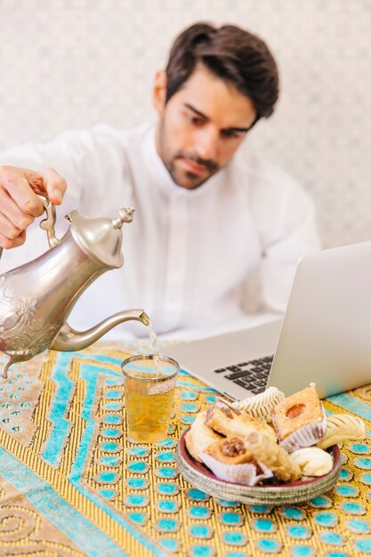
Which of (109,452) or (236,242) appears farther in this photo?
(236,242)

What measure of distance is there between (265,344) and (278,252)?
2.60 feet

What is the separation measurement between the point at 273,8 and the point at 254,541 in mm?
1860

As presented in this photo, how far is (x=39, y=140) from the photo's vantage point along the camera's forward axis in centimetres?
213

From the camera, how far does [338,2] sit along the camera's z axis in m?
1.99

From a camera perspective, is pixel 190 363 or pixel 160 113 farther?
pixel 160 113

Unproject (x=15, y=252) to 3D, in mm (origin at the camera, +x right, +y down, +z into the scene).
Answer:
(-561, -87, 2014)

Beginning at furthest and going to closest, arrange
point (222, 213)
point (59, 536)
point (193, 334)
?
point (222, 213) > point (193, 334) > point (59, 536)

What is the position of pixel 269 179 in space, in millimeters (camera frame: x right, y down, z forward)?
(271, -321, 1976)

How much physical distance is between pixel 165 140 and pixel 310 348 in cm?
99

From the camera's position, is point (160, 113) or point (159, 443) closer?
point (159, 443)

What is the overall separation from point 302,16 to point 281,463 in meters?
1.77

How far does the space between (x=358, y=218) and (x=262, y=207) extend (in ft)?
1.32

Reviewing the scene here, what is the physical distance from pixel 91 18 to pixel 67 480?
176 centimetres

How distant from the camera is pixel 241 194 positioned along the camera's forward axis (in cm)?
194

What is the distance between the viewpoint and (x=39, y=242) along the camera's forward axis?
6.51 feet

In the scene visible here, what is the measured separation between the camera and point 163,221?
184 centimetres

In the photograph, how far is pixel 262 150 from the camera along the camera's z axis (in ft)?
7.18

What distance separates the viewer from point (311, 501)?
2.28ft

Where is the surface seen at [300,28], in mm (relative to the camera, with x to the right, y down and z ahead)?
(384, -838, 2041)

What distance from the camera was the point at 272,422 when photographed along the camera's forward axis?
757 mm

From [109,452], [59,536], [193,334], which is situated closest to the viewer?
[59,536]

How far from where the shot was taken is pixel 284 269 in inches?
76.7
